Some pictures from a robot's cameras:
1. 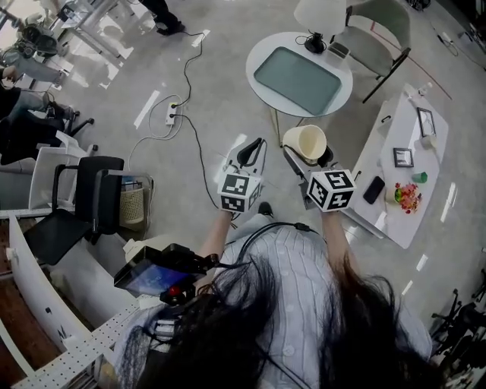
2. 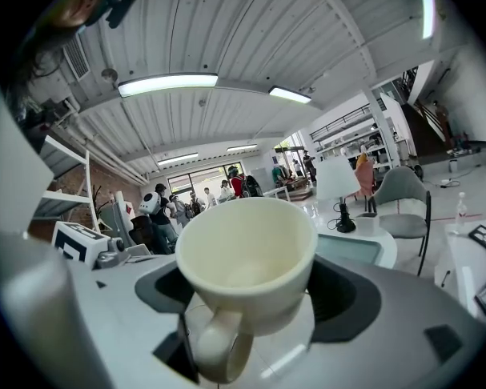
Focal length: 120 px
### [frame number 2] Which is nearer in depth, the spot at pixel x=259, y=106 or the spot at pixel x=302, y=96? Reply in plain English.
Weighing the spot at pixel x=259, y=106 against the spot at pixel x=302, y=96 for camera distance, the nearer is the spot at pixel x=302, y=96.

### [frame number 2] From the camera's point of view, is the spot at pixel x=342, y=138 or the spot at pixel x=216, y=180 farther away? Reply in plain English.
Measured from the camera, the farther of the spot at pixel x=216, y=180 and the spot at pixel x=342, y=138 is the spot at pixel x=216, y=180.

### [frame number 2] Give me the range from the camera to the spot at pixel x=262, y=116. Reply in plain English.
The range from the camera to the spot at pixel x=262, y=116 is 3.04m.

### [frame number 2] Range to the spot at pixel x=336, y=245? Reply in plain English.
From the lens, the spot at pixel x=336, y=245 is about 0.41m away.

